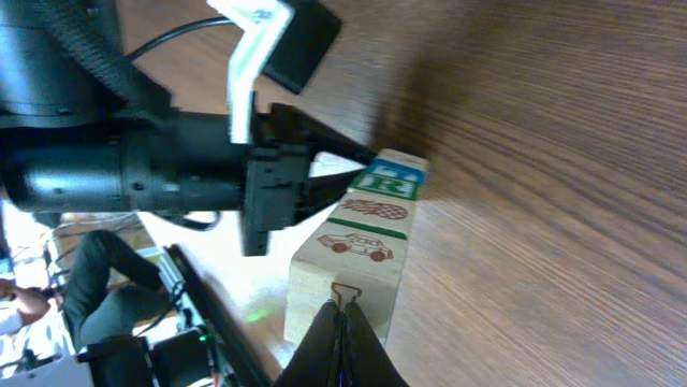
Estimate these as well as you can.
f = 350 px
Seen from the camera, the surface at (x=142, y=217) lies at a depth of 68.9 cm.
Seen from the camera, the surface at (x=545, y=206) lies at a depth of 18.0 cm.
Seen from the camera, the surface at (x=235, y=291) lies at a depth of 43.7 cm.
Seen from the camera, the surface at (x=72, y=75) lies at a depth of 13.3 cm.
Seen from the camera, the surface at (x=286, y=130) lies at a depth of 18.1 cm.
